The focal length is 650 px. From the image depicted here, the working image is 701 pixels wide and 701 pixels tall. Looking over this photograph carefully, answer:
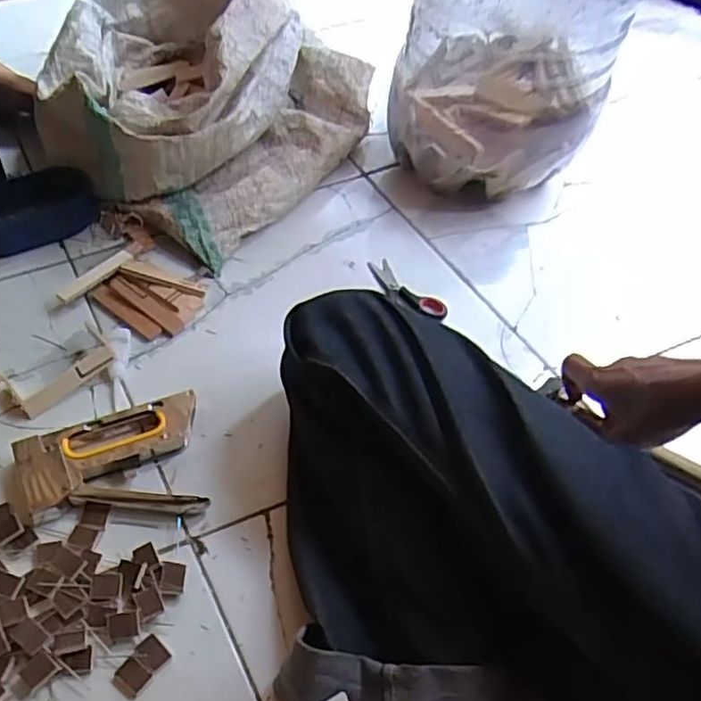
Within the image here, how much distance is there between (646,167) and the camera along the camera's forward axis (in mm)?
1053

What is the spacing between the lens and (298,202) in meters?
0.820

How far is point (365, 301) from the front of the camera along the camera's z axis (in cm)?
55.3

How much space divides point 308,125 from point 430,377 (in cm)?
49.8

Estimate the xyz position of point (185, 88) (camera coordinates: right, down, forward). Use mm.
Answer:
(-243, -368, 946)

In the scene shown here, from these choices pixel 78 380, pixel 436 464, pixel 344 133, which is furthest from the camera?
pixel 344 133

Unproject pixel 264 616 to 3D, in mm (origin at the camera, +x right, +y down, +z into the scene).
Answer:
(-68, 209, 480)

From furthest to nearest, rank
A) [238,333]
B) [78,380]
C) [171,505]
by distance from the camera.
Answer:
[238,333], [78,380], [171,505]

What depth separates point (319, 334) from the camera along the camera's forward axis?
527mm

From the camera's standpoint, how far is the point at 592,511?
416 mm

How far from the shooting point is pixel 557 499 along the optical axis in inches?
16.67

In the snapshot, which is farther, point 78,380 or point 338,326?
point 78,380

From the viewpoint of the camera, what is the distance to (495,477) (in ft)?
1.437

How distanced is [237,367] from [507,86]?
446 mm

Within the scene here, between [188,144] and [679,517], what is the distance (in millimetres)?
574

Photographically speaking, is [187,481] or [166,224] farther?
[166,224]

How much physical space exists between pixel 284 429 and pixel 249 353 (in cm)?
10.7

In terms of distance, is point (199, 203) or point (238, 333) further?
point (199, 203)

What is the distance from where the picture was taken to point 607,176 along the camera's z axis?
3.407ft

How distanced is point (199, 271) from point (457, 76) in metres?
0.413

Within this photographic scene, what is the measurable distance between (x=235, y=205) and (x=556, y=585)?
558 millimetres

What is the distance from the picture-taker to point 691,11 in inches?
49.33

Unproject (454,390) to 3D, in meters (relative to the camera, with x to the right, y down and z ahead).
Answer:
(0.070, 0.031, 0.485)
